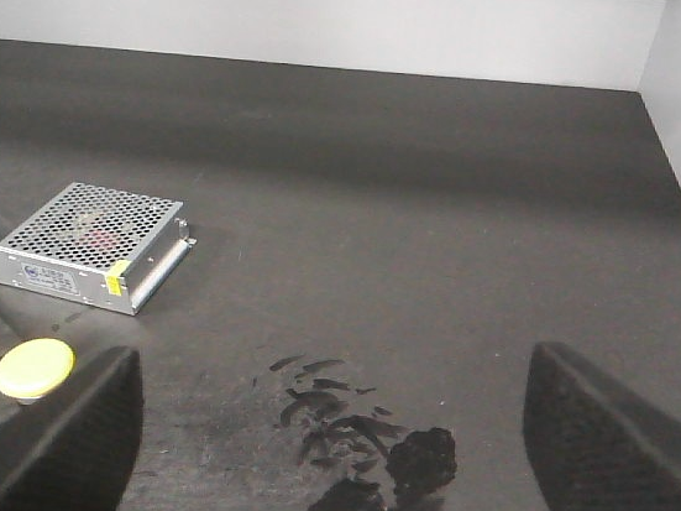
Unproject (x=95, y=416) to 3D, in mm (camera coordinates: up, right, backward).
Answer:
(-25, -39, -97)

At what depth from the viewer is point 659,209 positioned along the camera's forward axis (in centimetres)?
58.1

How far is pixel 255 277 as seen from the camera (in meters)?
0.499

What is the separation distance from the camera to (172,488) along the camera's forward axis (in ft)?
1.169

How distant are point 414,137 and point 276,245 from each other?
0.247 metres

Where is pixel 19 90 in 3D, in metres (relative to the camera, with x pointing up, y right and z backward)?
(0.212, -0.414, -0.783)

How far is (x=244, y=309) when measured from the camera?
470 mm

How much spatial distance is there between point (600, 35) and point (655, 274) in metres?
0.392

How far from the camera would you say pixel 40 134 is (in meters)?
0.690

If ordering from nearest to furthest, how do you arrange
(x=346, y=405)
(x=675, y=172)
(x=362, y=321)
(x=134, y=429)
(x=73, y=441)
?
1. (x=73, y=441)
2. (x=134, y=429)
3. (x=346, y=405)
4. (x=362, y=321)
5. (x=675, y=172)

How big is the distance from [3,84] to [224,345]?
0.582 metres

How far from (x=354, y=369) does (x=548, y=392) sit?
1.048 ft

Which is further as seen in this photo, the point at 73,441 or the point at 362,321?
the point at 362,321

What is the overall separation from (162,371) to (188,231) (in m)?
0.161

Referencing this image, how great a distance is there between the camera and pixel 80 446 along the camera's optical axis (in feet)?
0.304

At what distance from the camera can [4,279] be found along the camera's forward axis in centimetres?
48.4

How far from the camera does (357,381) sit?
0.417m

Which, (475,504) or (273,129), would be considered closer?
(475,504)

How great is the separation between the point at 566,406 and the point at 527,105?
71.7 centimetres

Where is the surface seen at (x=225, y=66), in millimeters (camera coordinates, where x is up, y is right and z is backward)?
(267, -162, -852)

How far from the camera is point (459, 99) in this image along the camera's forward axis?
771 millimetres

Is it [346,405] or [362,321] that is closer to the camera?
[346,405]

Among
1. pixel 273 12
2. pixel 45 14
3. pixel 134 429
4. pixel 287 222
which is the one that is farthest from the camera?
pixel 45 14
